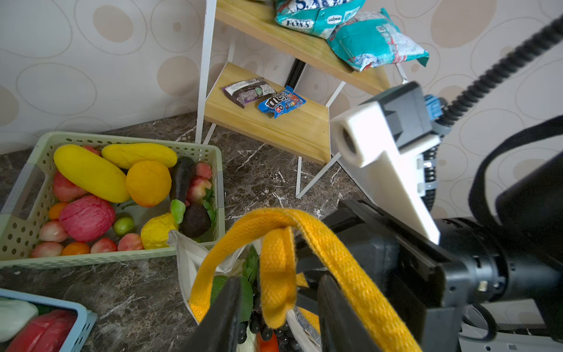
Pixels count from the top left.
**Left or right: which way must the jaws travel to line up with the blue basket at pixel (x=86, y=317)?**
Left

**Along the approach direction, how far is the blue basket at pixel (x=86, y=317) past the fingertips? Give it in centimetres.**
8.9 cm

